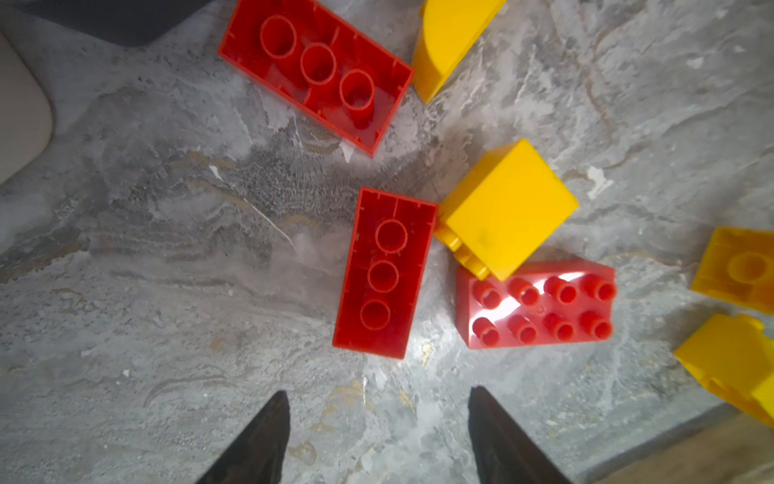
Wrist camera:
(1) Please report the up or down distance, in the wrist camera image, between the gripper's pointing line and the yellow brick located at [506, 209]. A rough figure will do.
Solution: It's 6 cm up.
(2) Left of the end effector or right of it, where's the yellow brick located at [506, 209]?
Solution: For the yellow brick located at [506, 209], it's right.
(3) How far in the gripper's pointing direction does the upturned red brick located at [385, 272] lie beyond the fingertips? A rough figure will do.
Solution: Approx. 4 cm.
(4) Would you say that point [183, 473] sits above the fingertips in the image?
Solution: No.
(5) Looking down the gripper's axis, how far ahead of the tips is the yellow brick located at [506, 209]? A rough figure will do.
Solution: The yellow brick located at [506, 209] is 3 cm ahead.
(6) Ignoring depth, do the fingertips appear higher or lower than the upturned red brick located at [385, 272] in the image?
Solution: The fingertips are lower in the image.
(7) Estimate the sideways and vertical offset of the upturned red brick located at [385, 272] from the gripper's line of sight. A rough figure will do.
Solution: You'd go 0 cm right and 3 cm up.
